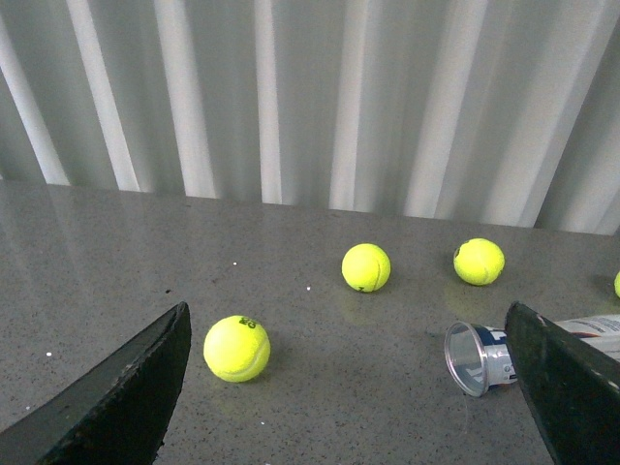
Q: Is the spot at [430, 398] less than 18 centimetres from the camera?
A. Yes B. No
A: B.
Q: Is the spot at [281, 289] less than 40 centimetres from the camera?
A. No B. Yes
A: A.
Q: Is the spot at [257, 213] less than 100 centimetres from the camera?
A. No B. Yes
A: B.
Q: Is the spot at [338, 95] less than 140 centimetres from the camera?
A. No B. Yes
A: B.
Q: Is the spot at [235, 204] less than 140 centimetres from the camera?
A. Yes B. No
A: A.
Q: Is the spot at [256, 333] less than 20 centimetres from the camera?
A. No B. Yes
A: A.
